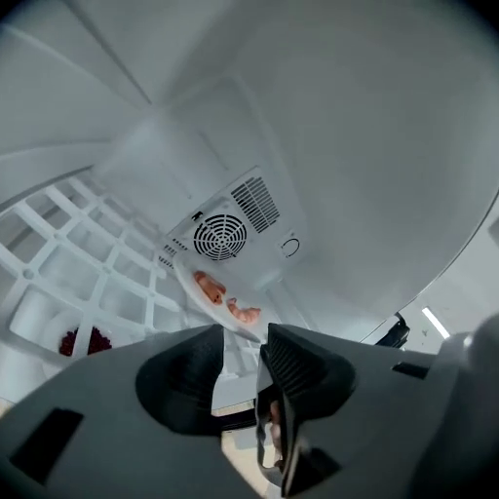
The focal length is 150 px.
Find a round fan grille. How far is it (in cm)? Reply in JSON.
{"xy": [220, 236], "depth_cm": 20.8}
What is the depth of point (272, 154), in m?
0.173
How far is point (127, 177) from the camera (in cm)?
12.9
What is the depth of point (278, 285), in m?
0.317
